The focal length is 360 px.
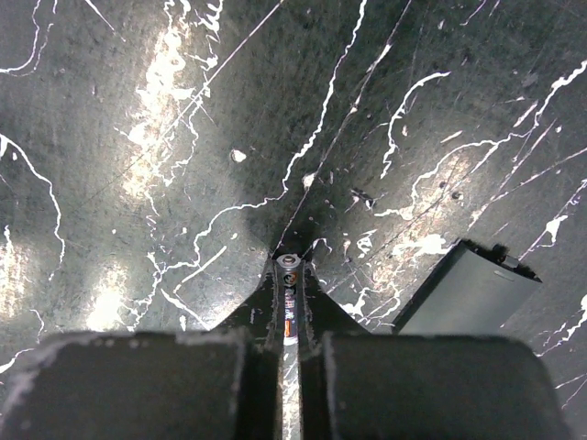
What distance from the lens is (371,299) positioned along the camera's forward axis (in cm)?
15.8

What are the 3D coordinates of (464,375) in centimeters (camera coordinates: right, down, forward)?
(1.5, 1.4, 3.2)

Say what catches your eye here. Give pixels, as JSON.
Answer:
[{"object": "small battery", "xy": [291, 302]}]

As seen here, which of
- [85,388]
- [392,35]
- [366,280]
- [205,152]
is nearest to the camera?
[85,388]

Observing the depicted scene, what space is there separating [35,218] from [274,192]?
0.101 meters

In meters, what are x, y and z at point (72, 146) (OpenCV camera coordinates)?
(-0.083, -0.029, 0.131)

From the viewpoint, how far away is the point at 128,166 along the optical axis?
0.440ft

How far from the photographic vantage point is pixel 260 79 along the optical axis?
0.118m

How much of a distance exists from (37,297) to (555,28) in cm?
22.9

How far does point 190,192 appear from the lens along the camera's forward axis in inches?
5.43

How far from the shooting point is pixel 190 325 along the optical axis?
17.0 centimetres

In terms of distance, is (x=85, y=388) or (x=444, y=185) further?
(x=444, y=185)

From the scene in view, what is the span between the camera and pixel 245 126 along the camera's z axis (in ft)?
0.411

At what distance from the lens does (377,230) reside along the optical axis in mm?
142

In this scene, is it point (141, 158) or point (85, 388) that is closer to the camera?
point (85, 388)

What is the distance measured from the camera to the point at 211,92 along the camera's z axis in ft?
0.395

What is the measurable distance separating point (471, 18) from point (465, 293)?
0.334 feet

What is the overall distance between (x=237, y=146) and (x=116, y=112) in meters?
0.044
